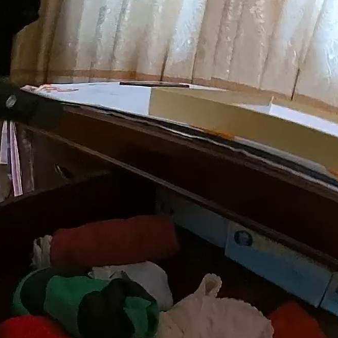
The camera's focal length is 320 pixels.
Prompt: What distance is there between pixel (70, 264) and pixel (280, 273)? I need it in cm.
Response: My estimate is 21.2 cm.

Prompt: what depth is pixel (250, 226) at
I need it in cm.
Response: Approximately 18.8 cm.

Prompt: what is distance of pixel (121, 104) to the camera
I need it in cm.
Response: Roughly 37.2 cm from the viewpoint.

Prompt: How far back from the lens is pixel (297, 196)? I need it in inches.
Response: Depth: 6.3 in.

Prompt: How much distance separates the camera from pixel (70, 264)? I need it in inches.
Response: The depth is 10.7 in.

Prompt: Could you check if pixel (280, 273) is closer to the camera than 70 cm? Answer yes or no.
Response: yes

